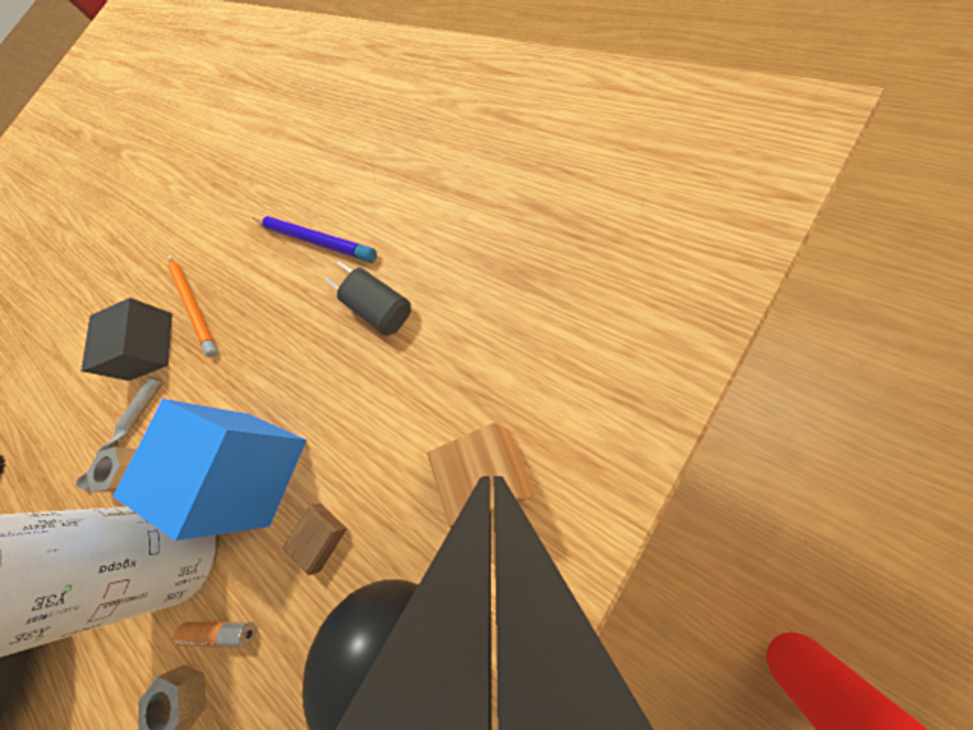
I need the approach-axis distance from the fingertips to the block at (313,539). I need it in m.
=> 0.066 m
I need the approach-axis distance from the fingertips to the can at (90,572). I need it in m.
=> 0.038 m
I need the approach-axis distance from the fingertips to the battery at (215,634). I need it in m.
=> 0.055 m
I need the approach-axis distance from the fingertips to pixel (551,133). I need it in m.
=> 0.165 m
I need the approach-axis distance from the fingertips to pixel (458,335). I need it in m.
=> 0.114 m
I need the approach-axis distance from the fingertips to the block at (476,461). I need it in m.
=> 0.046 m
